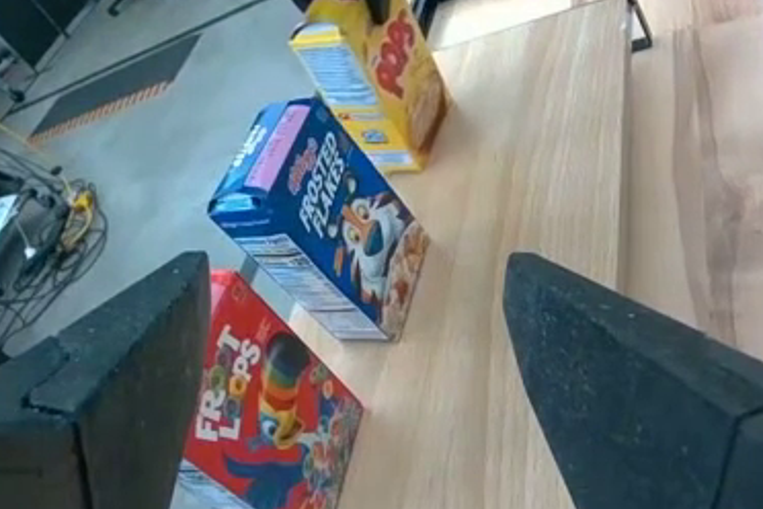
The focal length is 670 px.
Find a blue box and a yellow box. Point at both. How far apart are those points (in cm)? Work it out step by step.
Blue box: at (308, 210), depth ≈ 31.8 cm
Yellow box: at (368, 62), depth ≈ 39.7 cm
Difference in the image plane ≈ 9.0 cm
Depth difference = 39.7 − 31.8 = 7.9 cm
Straight-line distance = √(difference in the image plane² + depth difference²) = √(9.0² + 7.9²) = 12.0 cm
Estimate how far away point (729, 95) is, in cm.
39.5
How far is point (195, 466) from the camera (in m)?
0.248
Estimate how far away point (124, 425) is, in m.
0.069
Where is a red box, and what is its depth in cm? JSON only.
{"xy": [267, 448], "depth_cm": 27.9}
